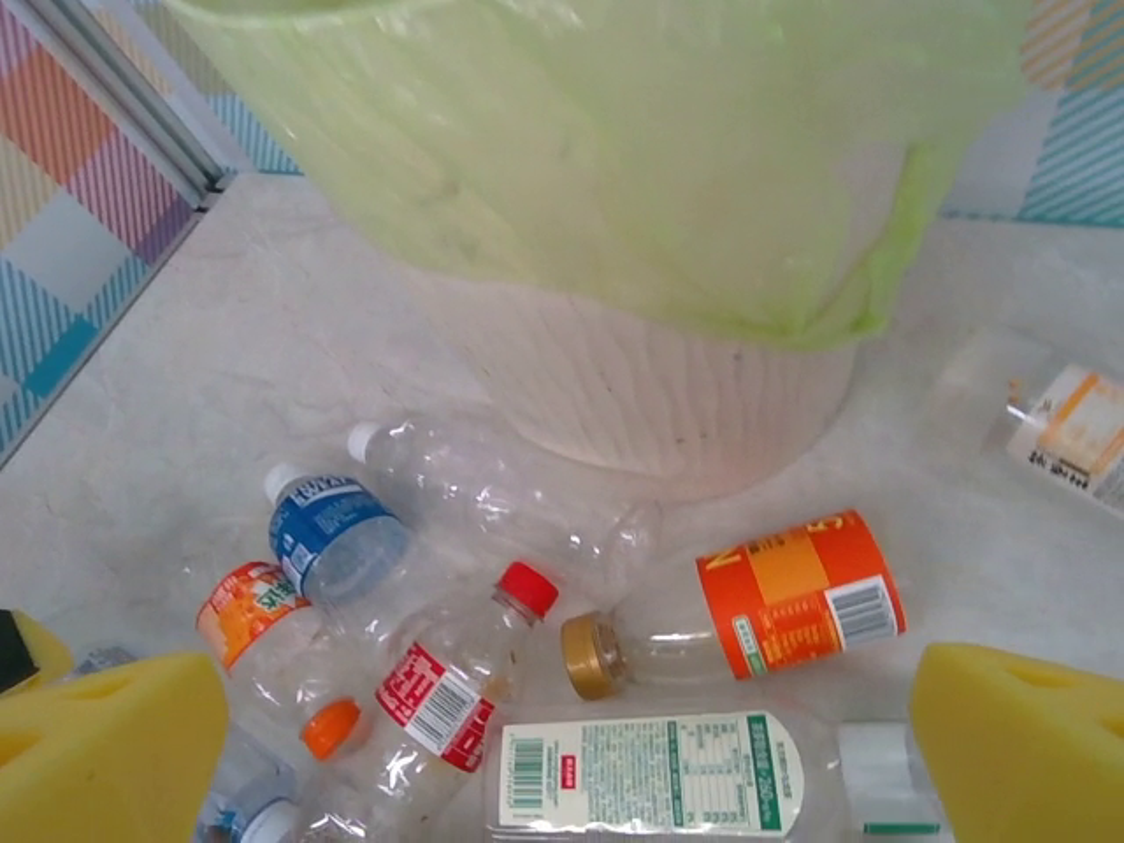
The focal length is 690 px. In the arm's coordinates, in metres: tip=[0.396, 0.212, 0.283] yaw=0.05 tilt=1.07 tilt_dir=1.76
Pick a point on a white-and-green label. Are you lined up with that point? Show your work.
White-and-green label: at (696, 771)
Going straight down, the gripper lands at: (702, 814)
Error right in the picture: about -0.001 m
Error up in the picture: about 0.014 m
Picture right, in the arm's axes = (cos(yaw), sin(yaw)) = (cos(0.05), sin(0.05)) = (0.999, 0.050)
Picture up, in the arm's axes = (-sin(yaw), cos(yaw)) = (-0.050, 0.999)
Move = error right * picture right + error up * picture up = -0.001 * (0.999, 0.050) + 0.014 * (-0.050, 0.999) = (-0.002, 0.014) m
Goal = tip + move = (0.396, 0.212) + (-0.002, 0.014) = (0.394, 0.226) m
Length of the move = sqrt((-0.002)^2 + 0.014^2) = 0.014 m
Lined up (within 0.02 m)? 0.014 < 0.02, so yes
